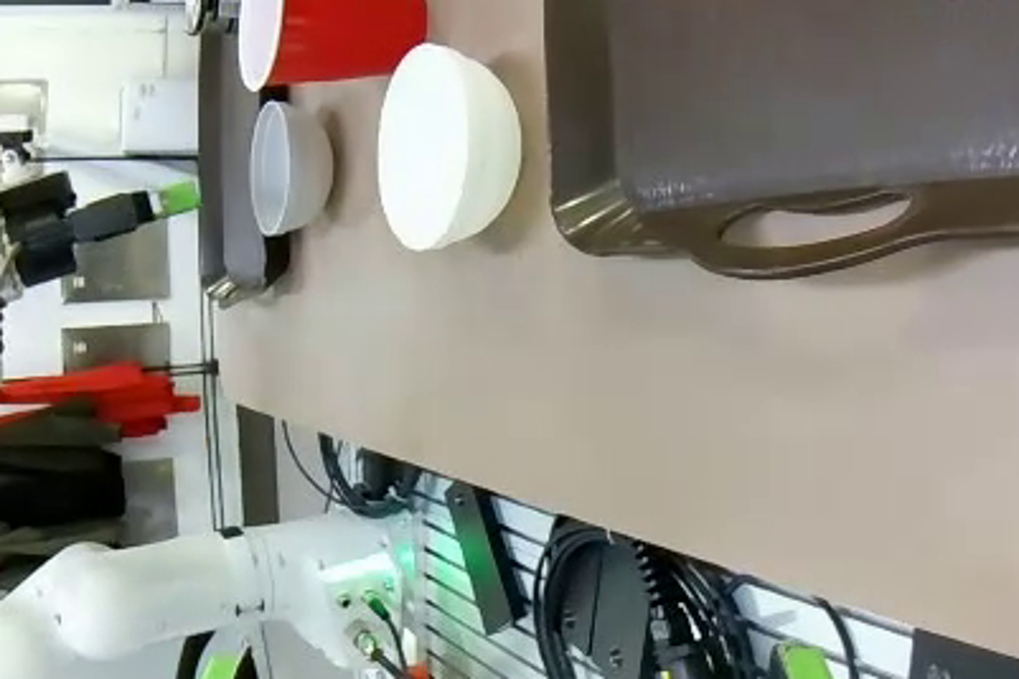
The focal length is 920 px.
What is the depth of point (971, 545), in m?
0.275
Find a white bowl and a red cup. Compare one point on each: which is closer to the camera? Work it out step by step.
White bowl: pixel (451, 128), depth ≈ 45.6 cm
Red cup: pixel (321, 21), depth ≈ 52.5 cm
Depths: 45.6 < 52.5
Closer: white bowl
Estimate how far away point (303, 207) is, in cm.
71.4
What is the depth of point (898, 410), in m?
0.299
